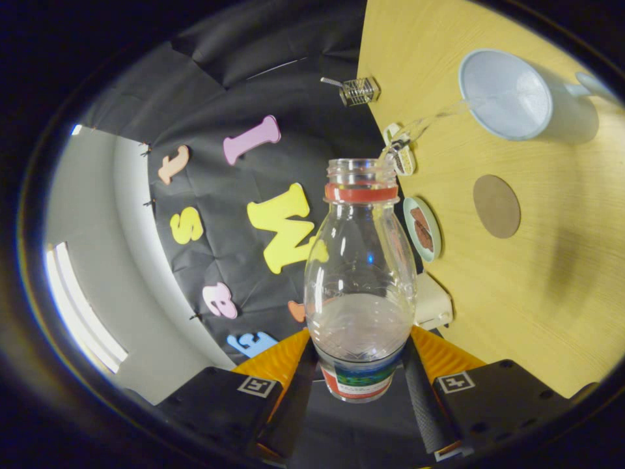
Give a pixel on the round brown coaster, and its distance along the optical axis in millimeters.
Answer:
(497, 206), 207 millimeters

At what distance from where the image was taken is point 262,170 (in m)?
0.938

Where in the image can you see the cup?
(506, 94)

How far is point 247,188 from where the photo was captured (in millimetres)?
984

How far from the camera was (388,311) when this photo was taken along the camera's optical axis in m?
0.086

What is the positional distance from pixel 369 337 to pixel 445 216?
1.360ft

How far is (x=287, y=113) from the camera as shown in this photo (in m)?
0.852

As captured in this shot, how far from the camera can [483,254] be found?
10.72 inches

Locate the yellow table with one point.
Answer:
(585, 274)

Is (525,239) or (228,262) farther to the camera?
(228,262)

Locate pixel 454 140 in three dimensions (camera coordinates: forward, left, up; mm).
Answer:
(257, -219, 182)

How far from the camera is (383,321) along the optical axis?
0.086m

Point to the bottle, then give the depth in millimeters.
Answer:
(359, 286), 85 millimeters

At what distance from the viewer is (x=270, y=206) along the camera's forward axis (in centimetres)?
95.4

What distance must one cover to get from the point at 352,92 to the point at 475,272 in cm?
61.6

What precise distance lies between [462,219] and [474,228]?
4.0 centimetres

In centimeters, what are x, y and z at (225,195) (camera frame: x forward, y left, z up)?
(103.5, 46.0, 22.9)

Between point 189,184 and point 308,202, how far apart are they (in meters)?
0.791

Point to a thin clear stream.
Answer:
(428,120)

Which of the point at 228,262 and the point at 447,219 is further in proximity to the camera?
the point at 228,262

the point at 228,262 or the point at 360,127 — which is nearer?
the point at 360,127

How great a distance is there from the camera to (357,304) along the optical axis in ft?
0.281
